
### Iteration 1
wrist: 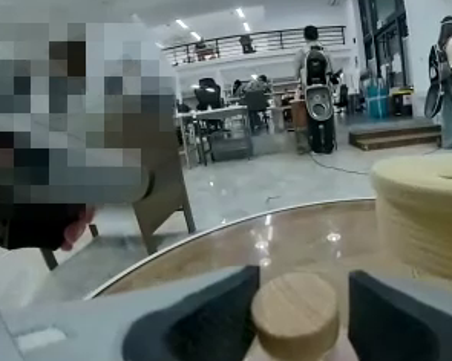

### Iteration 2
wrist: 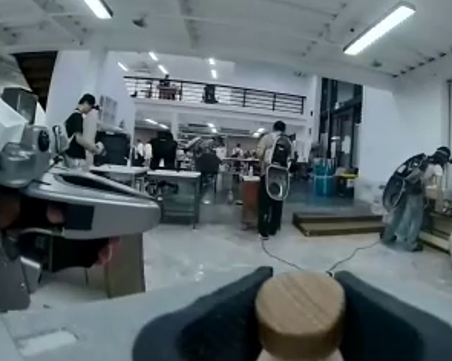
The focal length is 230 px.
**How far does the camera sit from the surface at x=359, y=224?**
It's 3.44 metres away.

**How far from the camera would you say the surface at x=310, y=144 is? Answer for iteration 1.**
Maybe 3.04 metres.

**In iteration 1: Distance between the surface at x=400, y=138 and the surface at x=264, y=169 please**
2.06 metres or so.

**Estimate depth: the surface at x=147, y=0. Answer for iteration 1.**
The camera is 3.42 metres from the surface at x=147, y=0.

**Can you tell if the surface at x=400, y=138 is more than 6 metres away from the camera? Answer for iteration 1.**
nope

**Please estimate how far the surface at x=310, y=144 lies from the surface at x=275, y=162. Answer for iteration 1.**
I'd say 0.60 metres.

